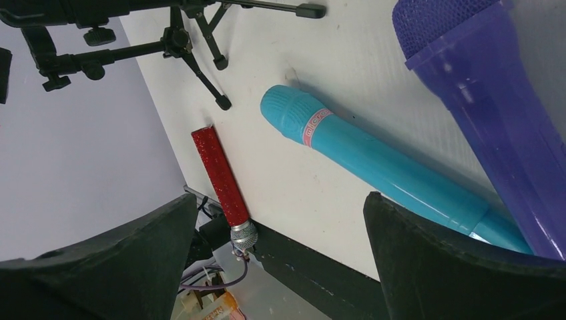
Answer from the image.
### Is the point at (370, 21) nearer than 9 cm to the camera or not?
A. No
B. Yes
A

### Let me know the depth of the point at (257, 43).
A. 31.3 cm
B. 14.3 cm
A

### Give the depth of the point at (173, 185) relative to the camera.
A. 173.6 cm
B. 87.6 cm
C. 343.8 cm
D. 681.1 cm
B

### Report the depth value at the point at (173, 193).
A. 153.8 cm
B. 88.3 cm
C. 29.1 cm
D. 50.7 cm
B

### depth of the point at (244, 148) relative to the point at (498, 159), how much more
A. 17.7 cm
B. 10.3 cm
C. 30.2 cm
D. 51.7 cm
C

### Tell me the distance between the point at (173, 193) and the point at (370, 21).
A. 170.1 cm
B. 81.3 cm
C. 745.2 cm
D. 356.0 cm
B

### Give me the depth of the point at (499, 88).
A. 2.8 cm
B. 6.1 cm
C. 13.1 cm
D. 1.3 cm
C

### What is the distance between the point at (244, 148) and the point at (257, 43), measured point to point?
A. 17.3 cm
B. 36.2 cm
C. 159.8 cm
D. 76.1 cm
A

